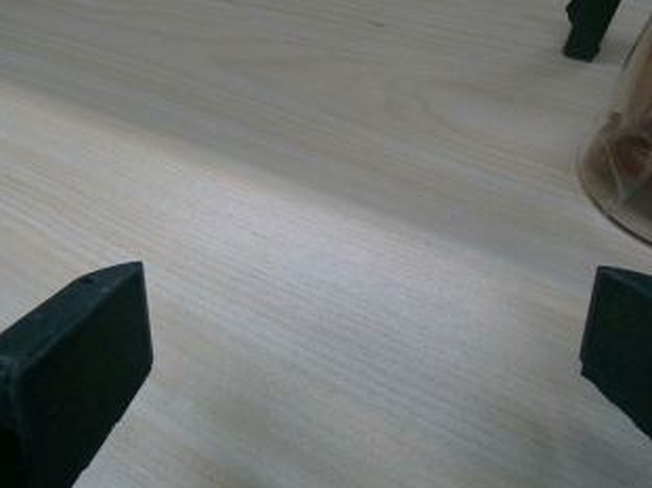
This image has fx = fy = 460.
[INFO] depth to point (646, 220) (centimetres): 13
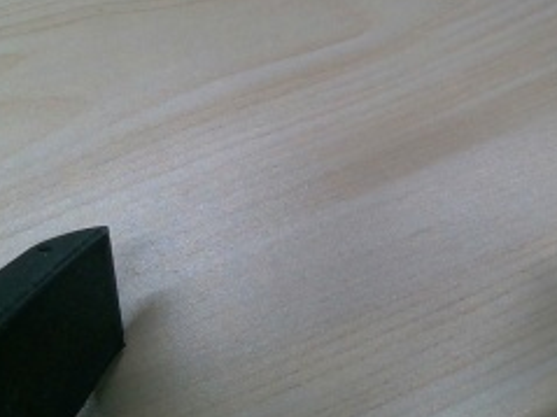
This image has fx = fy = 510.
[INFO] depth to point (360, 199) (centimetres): 11
